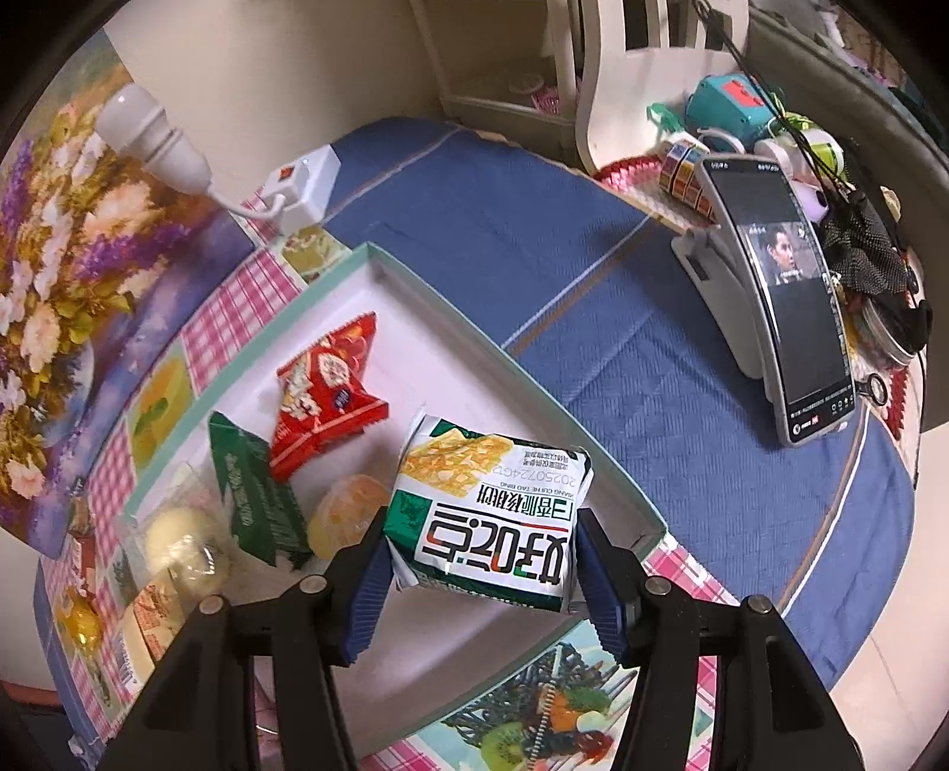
**If the red pack @ x=327, y=405 and the green-and-white cracker pack @ x=482, y=509 were slid sideways until both sat on one line of sight from the camera, which would block the view of the other, the green-and-white cracker pack @ x=482, y=509 or the red pack @ x=327, y=405?
A) the red pack
B) the green-and-white cracker pack**
B

**Drag the red pack @ x=327, y=405 horizontally toward the nearest side edge of the frame. Which of its sides is at the back, left or right?
A) left
B) right**
B

